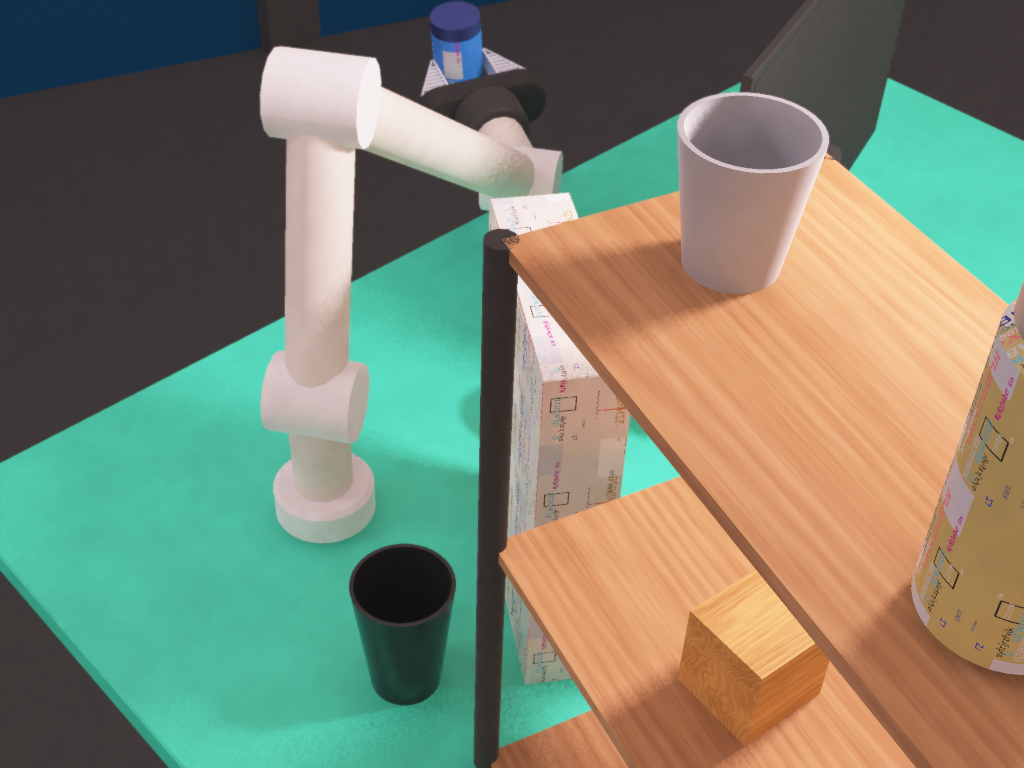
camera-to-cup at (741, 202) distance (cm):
61.9
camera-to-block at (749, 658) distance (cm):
71.1
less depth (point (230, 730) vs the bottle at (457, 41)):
point (230, 730)
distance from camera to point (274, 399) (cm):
106.6
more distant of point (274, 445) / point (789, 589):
point (274, 445)
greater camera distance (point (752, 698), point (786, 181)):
point (752, 698)
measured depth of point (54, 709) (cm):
211.4
